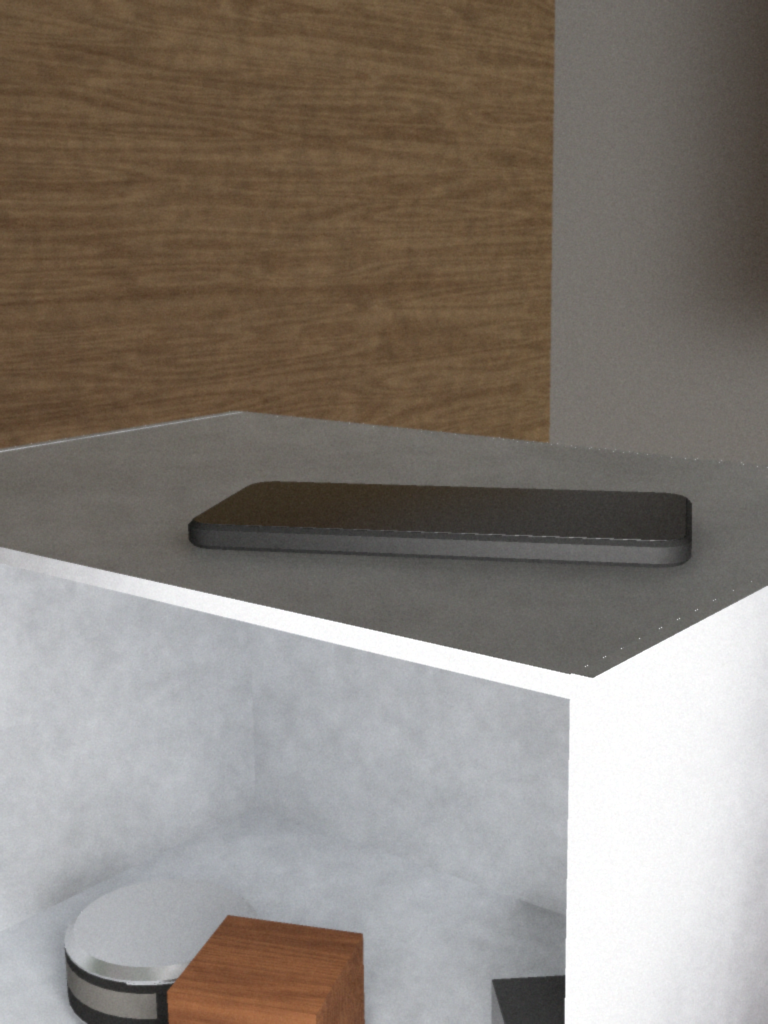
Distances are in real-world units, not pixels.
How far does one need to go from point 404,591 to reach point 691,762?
90 mm

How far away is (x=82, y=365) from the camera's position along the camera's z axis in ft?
13.45

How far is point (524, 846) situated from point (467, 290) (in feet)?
15.84

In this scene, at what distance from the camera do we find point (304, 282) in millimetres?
4722

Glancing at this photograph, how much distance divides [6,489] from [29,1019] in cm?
23.5

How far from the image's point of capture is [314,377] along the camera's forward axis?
15.813 feet

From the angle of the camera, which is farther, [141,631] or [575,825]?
[141,631]

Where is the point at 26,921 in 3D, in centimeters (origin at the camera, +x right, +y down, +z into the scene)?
(-17.7, 20.3, 66.2)

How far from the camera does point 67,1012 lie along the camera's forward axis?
58.4 cm

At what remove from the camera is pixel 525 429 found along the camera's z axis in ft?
18.95

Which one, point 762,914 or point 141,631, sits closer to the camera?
point 762,914

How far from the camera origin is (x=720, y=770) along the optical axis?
0.36 m

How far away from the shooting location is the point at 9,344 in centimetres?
390.8

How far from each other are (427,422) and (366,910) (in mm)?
4671

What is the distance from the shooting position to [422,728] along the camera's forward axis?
0.70 m

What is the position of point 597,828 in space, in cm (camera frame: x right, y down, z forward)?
(4.9, 7.3, 30.9)

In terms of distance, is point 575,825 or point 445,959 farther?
point 445,959
